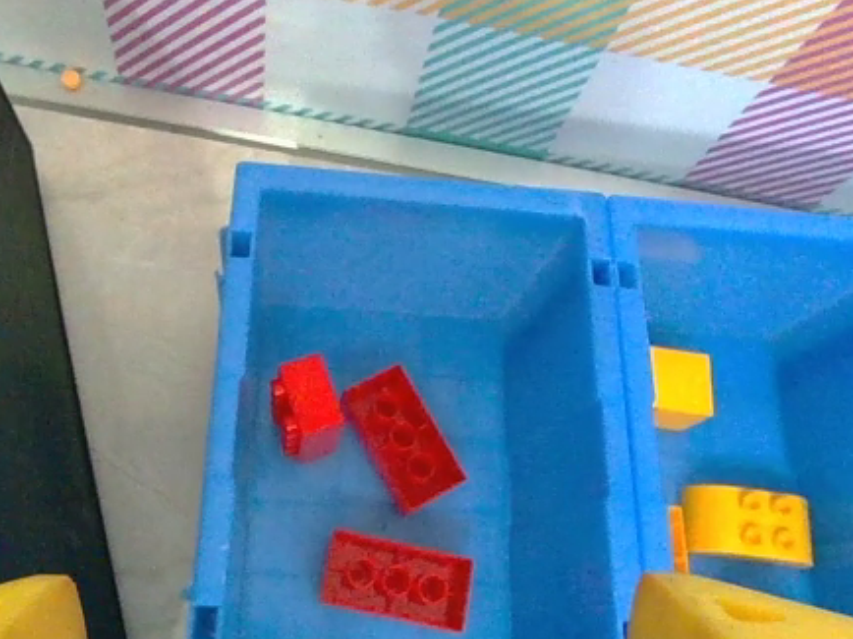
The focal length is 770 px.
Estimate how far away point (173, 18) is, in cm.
41.3
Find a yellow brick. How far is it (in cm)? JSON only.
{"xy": [681, 372], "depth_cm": 37.8}
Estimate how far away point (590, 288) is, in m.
0.303
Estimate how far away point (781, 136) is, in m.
0.430
